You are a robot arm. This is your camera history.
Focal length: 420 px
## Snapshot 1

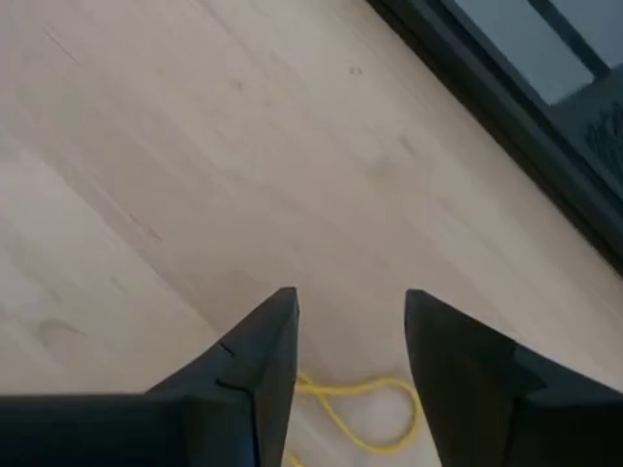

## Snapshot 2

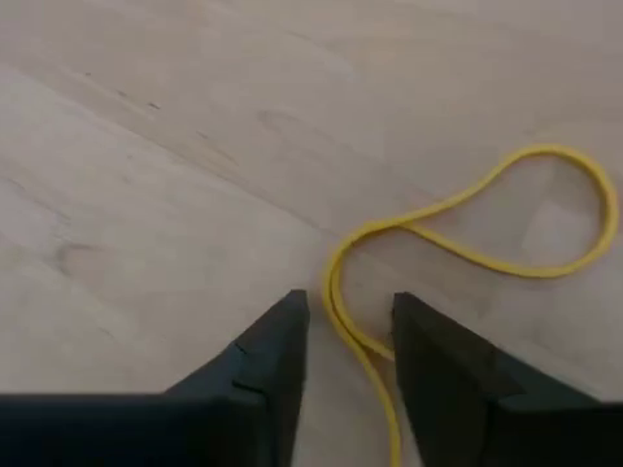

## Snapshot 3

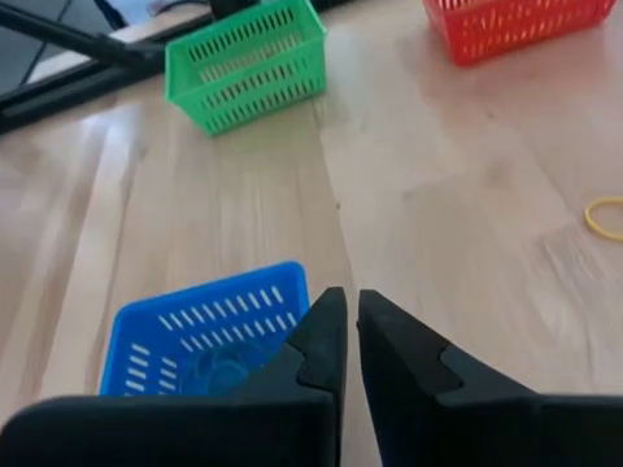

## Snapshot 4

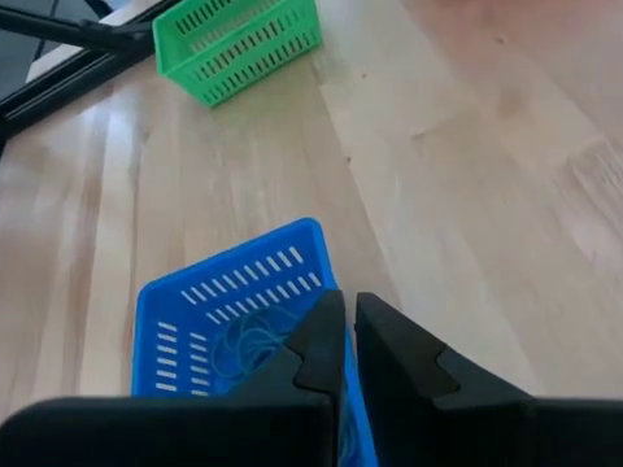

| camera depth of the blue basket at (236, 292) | 25 centimetres |
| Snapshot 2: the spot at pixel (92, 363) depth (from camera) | 11 centimetres |
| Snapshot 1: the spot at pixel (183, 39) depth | 18 centimetres |
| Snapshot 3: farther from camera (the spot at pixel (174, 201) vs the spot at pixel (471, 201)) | the spot at pixel (174, 201) |
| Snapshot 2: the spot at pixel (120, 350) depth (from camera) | 11 centimetres |
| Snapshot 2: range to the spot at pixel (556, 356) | 9 centimetres |
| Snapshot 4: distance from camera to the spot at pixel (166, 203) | 36 centimetres |
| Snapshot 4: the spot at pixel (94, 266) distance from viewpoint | 36 centimetres |
